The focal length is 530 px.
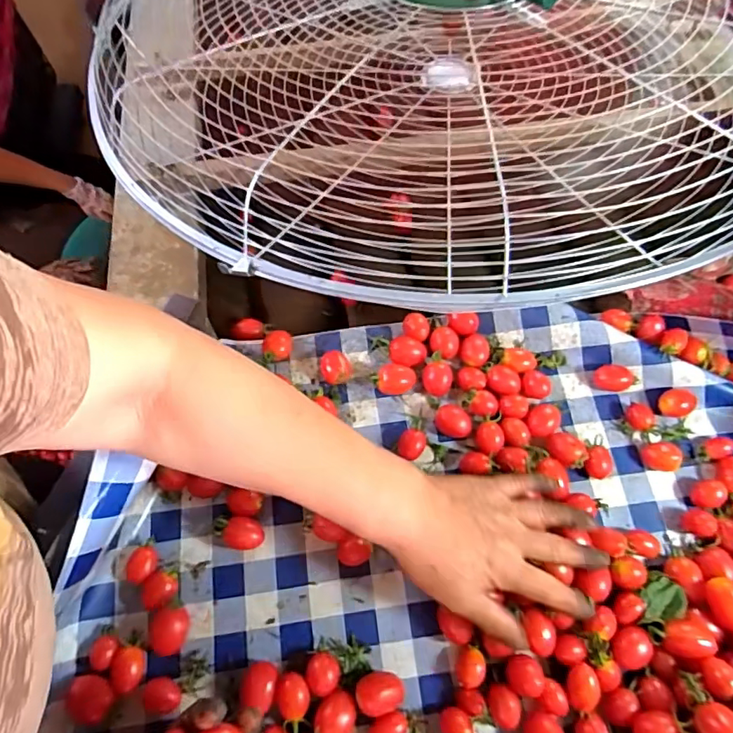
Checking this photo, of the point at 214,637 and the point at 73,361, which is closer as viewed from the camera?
the point at 73,361

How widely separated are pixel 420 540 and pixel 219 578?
6.79 inches

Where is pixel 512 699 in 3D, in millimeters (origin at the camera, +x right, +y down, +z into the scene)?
(103, 234, 374)

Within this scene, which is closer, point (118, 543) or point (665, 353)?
point (118, 543)

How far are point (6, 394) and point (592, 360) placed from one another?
1.480 feet

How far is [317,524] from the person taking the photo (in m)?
0.419

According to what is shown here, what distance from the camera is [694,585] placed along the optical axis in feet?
1.309

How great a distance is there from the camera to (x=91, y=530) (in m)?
0.350

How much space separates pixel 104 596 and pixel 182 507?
83 millimetres

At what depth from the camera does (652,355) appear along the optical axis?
0.476 metres

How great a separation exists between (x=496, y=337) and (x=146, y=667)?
396mm

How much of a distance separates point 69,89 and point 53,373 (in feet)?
6.174

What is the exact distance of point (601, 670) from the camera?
37.9cm

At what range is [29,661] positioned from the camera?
0.223m

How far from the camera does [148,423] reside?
287 mm

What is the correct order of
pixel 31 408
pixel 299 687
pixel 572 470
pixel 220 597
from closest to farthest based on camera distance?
pixel 31 408 < pixel 299 687 < pixel 220 597 < pixel 572 470

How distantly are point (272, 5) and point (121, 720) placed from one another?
0.687 meters

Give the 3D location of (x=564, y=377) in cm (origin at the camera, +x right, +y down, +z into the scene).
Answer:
(18.4, 1.0, 49.3)

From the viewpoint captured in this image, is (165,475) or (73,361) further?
(165,475)

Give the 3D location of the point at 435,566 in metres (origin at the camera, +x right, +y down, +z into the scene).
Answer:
(0.046, 0.133, 0.355)

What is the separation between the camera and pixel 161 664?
0.394 metres

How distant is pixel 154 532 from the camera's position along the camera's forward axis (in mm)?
429

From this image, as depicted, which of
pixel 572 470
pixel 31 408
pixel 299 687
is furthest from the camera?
pixel 572 470
